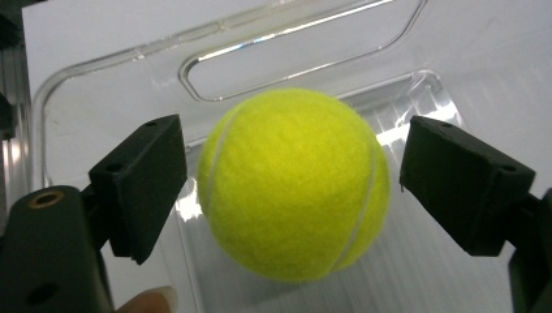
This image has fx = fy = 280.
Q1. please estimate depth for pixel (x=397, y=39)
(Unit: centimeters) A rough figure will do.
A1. It's about 15 cm away.

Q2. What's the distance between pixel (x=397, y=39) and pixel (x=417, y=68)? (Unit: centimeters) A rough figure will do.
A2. Somewhere around 2 cm.

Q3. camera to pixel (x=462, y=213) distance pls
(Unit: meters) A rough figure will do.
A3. Roughly 0.08 m from the viewpoint.

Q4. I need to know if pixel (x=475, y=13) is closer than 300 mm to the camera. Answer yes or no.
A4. Yes.

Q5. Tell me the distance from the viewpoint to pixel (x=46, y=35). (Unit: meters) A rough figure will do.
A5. Maybe 0.18 m.

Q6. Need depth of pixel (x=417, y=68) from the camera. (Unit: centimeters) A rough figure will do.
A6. 15 cm, roughly.

